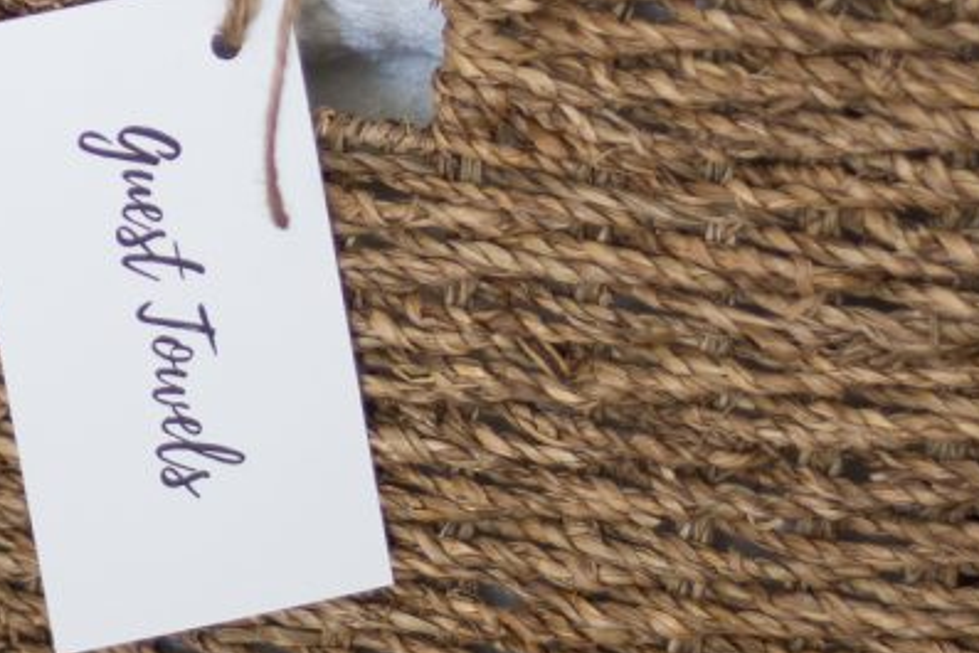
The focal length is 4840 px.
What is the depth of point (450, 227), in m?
0.677
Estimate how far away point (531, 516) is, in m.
0.689
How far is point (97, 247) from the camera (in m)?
0.685
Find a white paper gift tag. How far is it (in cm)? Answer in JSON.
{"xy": [166, 319], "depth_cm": 68.7}
